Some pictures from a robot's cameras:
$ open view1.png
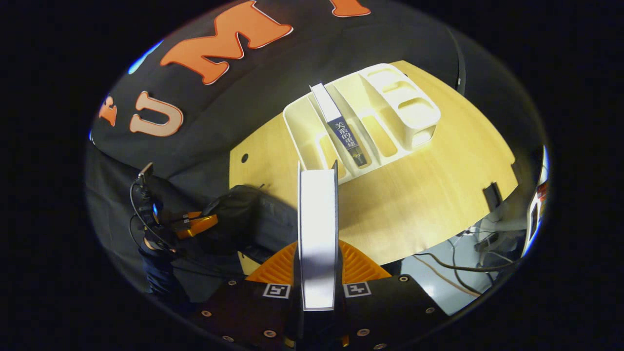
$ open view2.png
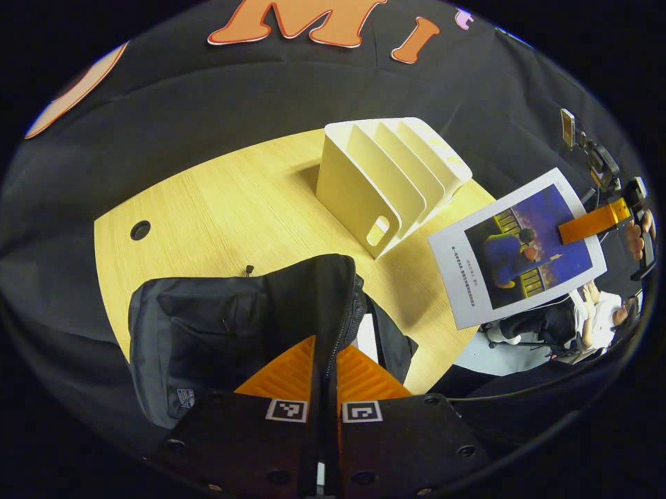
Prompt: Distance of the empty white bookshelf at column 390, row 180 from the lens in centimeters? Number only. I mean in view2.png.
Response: 41.5

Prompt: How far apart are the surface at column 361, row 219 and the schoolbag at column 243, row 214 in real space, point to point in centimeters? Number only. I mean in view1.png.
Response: 34.4

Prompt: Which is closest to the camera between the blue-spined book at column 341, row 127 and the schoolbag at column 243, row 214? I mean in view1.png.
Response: blue-spined book

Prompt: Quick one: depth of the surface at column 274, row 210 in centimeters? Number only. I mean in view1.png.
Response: 49.7

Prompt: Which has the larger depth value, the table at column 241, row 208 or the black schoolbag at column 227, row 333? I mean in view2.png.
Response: table

